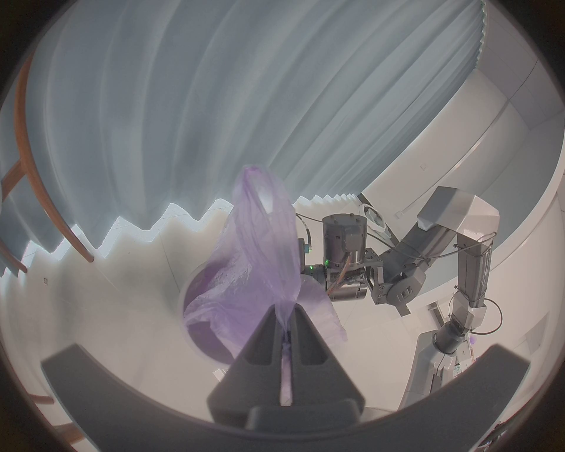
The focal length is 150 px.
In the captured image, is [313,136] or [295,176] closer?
[313,136]

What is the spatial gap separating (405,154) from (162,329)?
2.473 metres

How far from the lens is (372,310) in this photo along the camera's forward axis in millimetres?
819

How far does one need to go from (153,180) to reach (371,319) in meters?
1.231

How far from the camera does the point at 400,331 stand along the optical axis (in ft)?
2.768

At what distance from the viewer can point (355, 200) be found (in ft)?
6.125

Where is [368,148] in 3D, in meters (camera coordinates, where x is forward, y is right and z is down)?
(0.890, 0.595, -0.536)

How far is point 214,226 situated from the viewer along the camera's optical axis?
2.058 feet

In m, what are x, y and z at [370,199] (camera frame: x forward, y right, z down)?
(1.921, 1.234, -0.376)

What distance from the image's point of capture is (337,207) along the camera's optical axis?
1.385m

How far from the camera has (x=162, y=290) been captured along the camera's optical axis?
37.7 centimetres

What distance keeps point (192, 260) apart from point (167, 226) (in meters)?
0.170

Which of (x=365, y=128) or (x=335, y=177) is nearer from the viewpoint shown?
(x=365, y=128)

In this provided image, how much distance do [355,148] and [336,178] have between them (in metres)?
0.280

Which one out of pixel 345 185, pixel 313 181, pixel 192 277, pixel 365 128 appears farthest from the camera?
pixel 345 185

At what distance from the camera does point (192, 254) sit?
19.91 inches

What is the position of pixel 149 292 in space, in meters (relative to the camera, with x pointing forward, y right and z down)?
(0.350, -0.401, 0.199)

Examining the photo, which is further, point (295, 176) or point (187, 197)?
point (295, 176)

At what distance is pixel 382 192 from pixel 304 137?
1760mm

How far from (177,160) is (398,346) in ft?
5.204

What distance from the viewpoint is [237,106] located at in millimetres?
323

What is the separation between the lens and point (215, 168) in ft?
1.496

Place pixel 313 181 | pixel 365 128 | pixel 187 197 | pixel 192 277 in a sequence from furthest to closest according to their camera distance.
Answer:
pixel 313 181, pixel 365 128, pixel 187 197, pixel 192 277
